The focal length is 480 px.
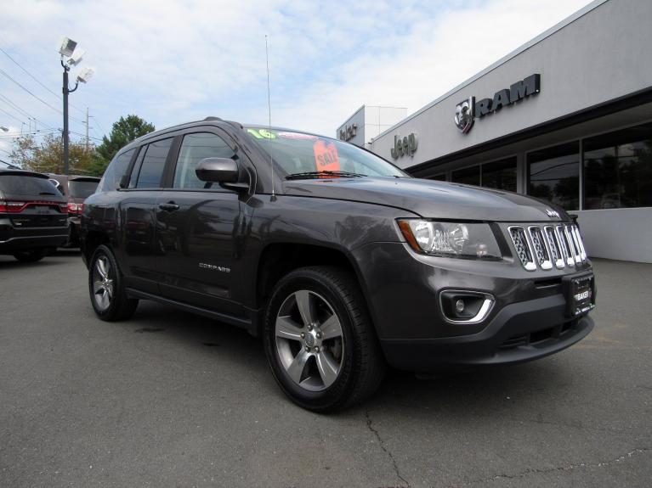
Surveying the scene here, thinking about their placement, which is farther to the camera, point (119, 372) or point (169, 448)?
point (119, 372)

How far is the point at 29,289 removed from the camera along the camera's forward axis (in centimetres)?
691

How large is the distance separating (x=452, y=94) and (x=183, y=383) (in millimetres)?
14230

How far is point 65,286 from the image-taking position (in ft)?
23.7

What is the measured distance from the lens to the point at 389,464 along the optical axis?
2.23m

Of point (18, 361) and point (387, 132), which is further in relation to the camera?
point (387, 132)

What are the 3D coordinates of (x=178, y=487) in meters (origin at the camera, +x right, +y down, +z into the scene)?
(-0.64, 1.06, 2.08)

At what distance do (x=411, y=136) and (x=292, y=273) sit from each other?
16399 mm

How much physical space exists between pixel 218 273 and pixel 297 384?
99cm

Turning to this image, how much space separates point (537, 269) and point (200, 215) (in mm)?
2272

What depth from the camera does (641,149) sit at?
9789mm

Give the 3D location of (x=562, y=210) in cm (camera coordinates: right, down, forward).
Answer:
(154, -22, 312)

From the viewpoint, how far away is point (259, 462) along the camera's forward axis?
2258mm

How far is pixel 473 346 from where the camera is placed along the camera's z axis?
2262mm

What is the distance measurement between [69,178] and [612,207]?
12.5m

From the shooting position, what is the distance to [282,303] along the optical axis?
291cm

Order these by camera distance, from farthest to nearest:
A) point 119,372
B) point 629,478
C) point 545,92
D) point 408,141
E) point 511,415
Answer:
point 408,141, point 545,92, point 119,372, point 511,415, point 629,478

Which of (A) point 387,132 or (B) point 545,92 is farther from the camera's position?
(A) point 387,132

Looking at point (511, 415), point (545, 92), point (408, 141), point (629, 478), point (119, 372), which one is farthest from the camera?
point (408, 141)

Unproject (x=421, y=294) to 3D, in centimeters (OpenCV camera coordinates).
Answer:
(46, 24, 229)

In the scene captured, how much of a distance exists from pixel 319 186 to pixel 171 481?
5.62 ft

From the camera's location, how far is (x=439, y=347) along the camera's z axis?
7.56 feet

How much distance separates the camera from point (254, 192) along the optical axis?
3162 millimetres
